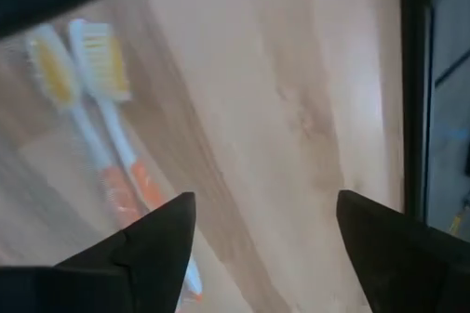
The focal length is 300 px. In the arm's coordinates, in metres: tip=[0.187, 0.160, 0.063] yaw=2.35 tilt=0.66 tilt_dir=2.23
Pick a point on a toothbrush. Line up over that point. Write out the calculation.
Toothbrush: at (93, 39)
Spot straight below the gripper: (177, 139)
Gap right in the image ≈ -0.031 m
Gap up in the image ≈ 0.054 m
Image right, in the arm's axes = (cos(yaw), sin(yaw)) = (cos(2.35), sin(2.35)) = (-0.703, 0.711)
Image up, in the arm's axes = (-sin(yaw), cos(yaw)) = (-0.711, -0.703)
Move = gap right * image right + gap up * image up = -0.031 * (-0.703, 0.711) + 0.054 * (-0.711, -0.703) = (-0.017, -0.060) m
New position = tip + move = (0.187, 0.160) + (-0.017, -0.060) = (0.170, 0.100) m
Length of the move = sqrt((-0.017)^2 + (-0.060)^2) = 0.062 m
Lined up before the move (within 0.02 m)? 0.062 >= 0.02, so no
